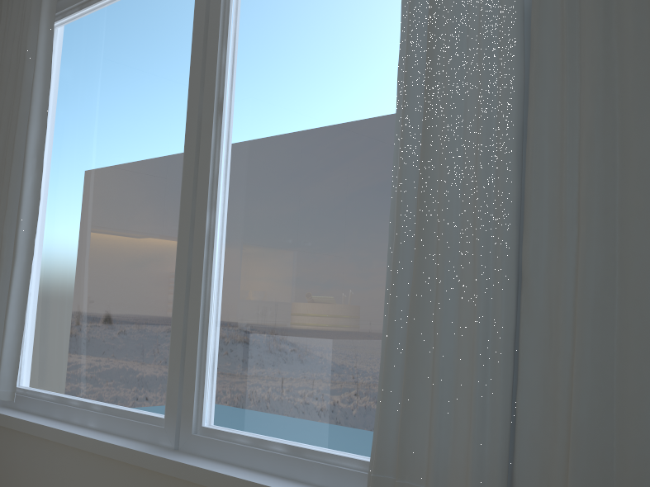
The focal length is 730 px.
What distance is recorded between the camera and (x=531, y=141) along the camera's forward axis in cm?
158

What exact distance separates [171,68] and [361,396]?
1530 mm

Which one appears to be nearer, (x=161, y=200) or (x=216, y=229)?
(x=216, y=229)

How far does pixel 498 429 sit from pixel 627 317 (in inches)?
13.7

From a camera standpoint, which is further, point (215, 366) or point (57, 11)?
point (57, 11)

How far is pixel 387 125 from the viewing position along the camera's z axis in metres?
2.09

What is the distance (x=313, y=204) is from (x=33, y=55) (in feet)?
6.03

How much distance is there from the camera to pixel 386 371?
1.77 m

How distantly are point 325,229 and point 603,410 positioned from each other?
1.02 m

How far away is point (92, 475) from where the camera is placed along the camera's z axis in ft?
8.94

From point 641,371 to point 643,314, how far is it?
11 centimetres

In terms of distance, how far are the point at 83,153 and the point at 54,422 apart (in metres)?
1.15

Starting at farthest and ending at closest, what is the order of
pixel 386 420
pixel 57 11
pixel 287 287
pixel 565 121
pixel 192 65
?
pixel 57 11 > pixel 192 65 > pixel 287 287 > pixel 386 420 > pixel 565 121

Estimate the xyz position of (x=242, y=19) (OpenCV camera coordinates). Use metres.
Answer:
(-0.29, -0.80, 2.58)

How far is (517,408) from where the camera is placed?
154 centimetres

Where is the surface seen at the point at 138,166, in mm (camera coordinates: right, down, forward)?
(-746, -309, 2915)

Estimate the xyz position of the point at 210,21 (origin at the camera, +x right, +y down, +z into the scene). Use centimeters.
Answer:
(-42, -81, 265)

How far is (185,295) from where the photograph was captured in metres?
2.57

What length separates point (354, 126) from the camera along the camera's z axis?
2.17 m

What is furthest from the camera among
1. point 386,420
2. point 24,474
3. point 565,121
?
point 24,474

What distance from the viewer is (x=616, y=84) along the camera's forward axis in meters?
1.50

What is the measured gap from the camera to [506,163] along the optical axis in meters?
1.60

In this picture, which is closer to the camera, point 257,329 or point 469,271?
point 469,271
